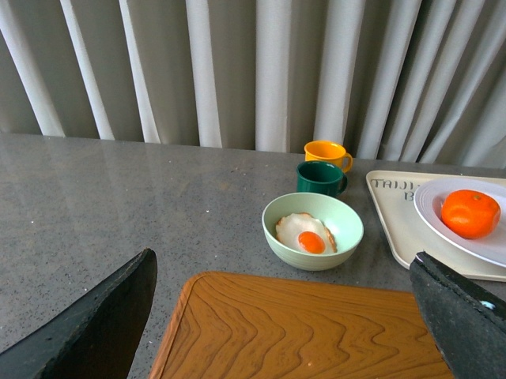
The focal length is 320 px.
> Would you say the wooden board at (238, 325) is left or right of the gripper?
left
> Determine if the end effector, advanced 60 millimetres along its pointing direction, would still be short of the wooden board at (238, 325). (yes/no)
yes
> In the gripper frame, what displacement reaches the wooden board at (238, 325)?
23 millimetres to the left, 214 millimetres down and 138 millimetres forward
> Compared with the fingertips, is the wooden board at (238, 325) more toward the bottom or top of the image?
bottom
